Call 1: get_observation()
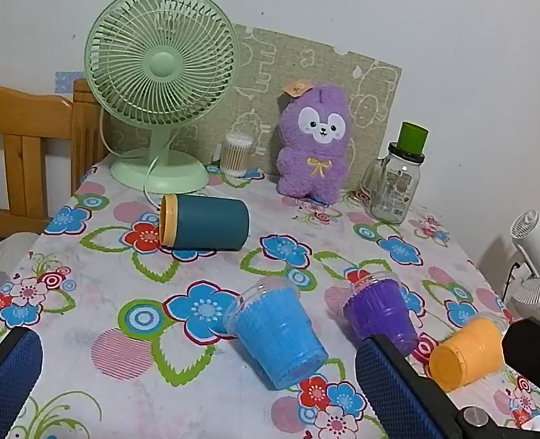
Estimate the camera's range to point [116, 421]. 24.3 centimetres or so.
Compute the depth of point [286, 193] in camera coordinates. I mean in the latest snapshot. It's 70.5 centimetres away.
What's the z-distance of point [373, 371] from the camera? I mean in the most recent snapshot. Close to 10.4 centimetres.
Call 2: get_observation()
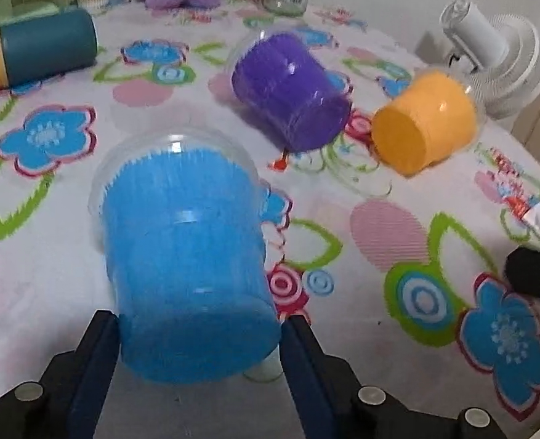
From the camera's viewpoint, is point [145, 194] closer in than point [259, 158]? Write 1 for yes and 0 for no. 1
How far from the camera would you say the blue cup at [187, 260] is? I'd estimate 11.1 centimetres.
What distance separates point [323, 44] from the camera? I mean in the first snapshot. It's roughly 68.1 centimetres from the lens.
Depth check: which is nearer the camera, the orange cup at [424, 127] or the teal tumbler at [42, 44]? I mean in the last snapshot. Looks like the orange cup.
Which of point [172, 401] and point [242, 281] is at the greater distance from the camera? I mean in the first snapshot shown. Point [242, 281] is deeper.
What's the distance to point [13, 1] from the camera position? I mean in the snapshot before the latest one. I'd say 53.3 centimetres.
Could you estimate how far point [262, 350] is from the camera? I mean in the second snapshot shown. Around 12.1 centimetres.
